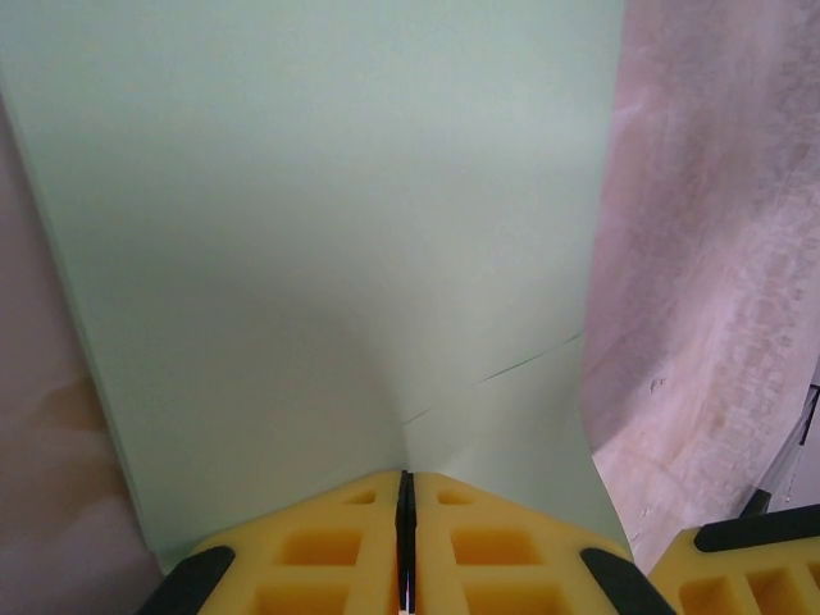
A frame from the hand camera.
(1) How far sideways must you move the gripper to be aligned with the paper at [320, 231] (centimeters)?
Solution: Left by 1.2 centimeters.
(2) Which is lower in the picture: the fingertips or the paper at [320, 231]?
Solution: The fingertips.
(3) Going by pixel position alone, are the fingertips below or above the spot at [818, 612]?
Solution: Above.
